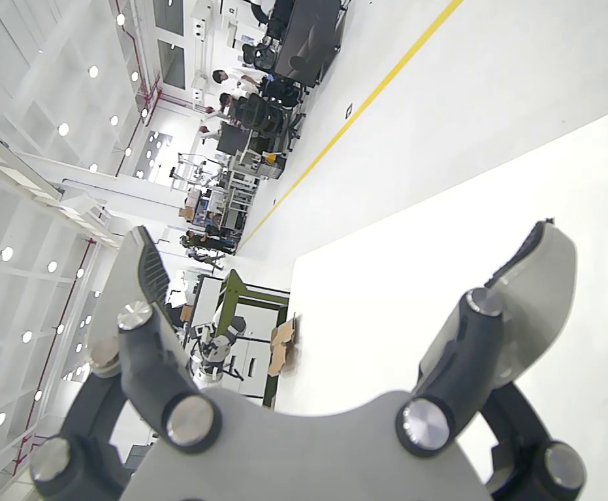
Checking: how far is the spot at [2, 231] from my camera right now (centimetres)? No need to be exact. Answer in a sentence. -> The camera is separated from the spot at [2, 231] by 461 cm.
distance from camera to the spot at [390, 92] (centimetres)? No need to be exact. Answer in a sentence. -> Measured from the camera, the spot at [390, 92] is 178 cm away.
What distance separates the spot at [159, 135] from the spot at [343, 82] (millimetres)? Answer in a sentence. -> A straight line from the spot at [159, 135] to the spot at [343, 82] would be 5040 mm long.
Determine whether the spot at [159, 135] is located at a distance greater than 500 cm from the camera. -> yes
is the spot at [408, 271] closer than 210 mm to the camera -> no
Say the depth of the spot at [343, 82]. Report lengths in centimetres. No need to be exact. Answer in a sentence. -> Along the camera's viewing axis, the spot at [343, 82] is 253 cm out.
